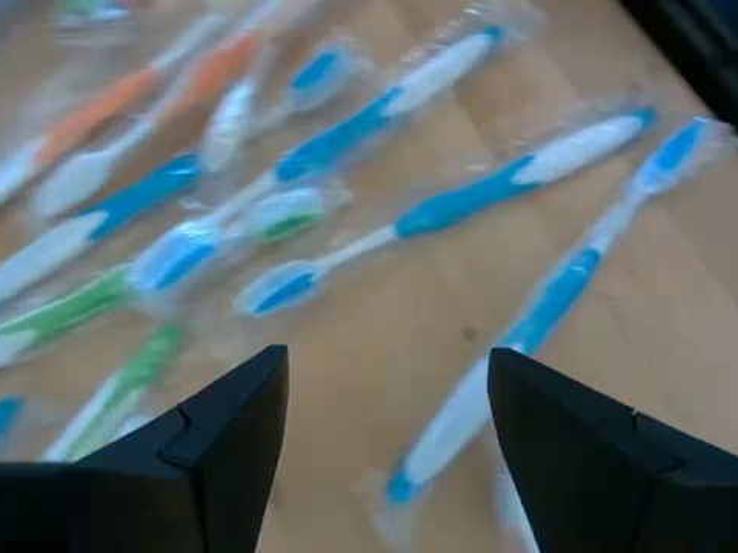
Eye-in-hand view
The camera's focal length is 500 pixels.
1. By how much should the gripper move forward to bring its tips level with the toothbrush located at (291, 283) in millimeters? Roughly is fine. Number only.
69
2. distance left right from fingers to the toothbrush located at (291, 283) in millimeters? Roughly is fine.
left by 28
